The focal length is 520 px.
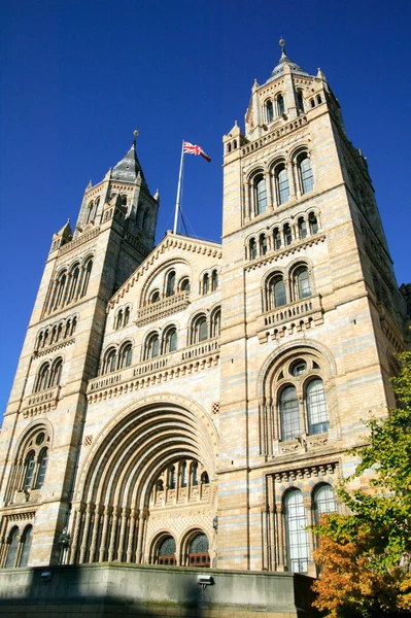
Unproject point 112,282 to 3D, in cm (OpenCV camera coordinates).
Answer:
(-589, -167, 3328)

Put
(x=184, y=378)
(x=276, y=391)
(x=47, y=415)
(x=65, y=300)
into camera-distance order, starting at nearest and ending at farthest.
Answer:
1. (x=276, y=391)
2. (x=184, y=378)
3. (x=47, y=415)
4. (x=65, y=300)

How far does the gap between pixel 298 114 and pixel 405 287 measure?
39.4ft

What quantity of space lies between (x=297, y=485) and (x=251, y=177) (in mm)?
17048

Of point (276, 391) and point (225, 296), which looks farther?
point (225, 296)

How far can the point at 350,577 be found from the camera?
12516 mm

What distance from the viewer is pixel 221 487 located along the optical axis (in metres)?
19.4

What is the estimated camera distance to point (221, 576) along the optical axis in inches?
552

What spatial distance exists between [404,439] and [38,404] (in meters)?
22.1

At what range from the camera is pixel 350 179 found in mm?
27422

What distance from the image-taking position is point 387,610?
12.7 metres

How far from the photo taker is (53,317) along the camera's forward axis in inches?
1331

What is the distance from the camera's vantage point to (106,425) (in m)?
26.3

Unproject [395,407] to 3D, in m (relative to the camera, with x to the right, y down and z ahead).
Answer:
(6.51, 3.38, 18.02)

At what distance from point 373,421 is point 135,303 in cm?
1884

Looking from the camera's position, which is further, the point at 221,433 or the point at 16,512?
the point at 16,512

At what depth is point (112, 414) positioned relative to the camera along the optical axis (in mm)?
26547

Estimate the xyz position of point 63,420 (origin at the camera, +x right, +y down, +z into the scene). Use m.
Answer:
(-7.51, 5.90, 27.69)

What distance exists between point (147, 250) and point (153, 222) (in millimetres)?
4043

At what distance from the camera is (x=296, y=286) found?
22.9 m

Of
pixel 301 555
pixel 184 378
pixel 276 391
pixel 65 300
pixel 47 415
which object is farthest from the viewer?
pixel 65 300

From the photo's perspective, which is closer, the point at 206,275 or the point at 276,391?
the point at 276,391

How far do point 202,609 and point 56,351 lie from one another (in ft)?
68.6
